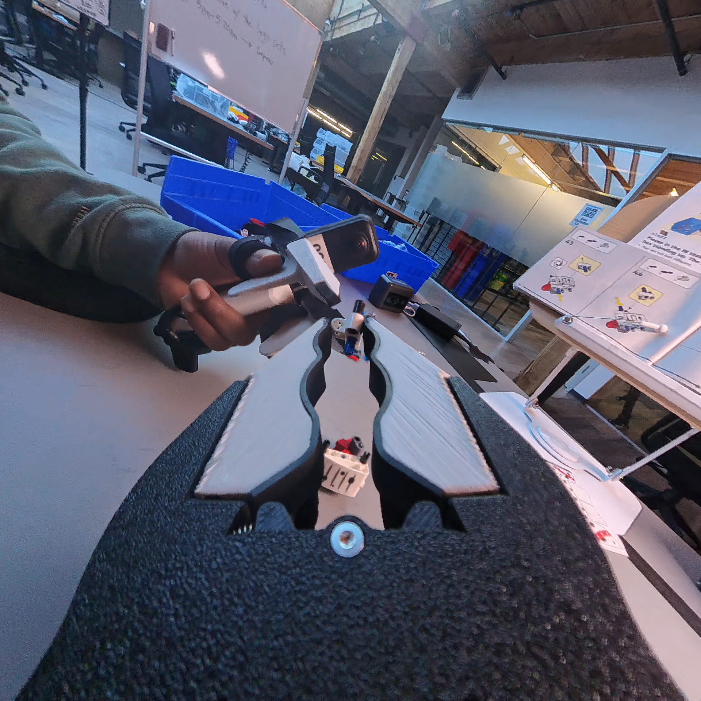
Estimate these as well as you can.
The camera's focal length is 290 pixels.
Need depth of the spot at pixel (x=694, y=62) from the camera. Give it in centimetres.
It's roughly 276.0 centimetres from the lens.

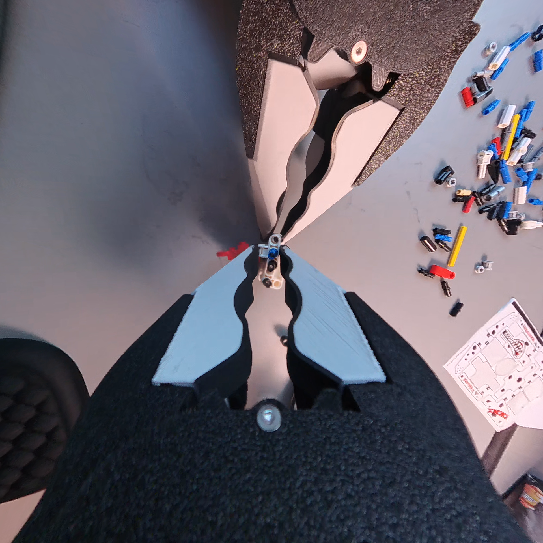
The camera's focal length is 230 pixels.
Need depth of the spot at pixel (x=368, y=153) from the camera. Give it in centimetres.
It's roughly 12.1 centimetres from the lens.

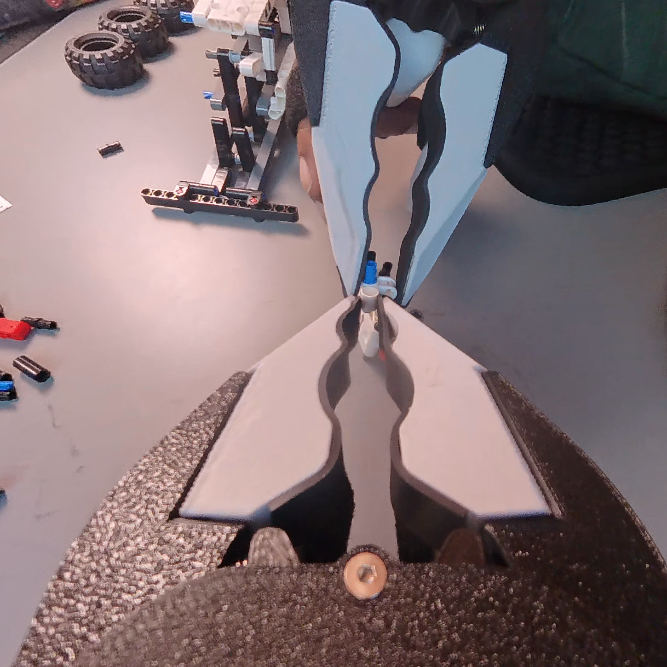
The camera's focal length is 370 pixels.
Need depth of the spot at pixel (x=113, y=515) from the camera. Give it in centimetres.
It's roughly 6.8 centimetres from the lens.

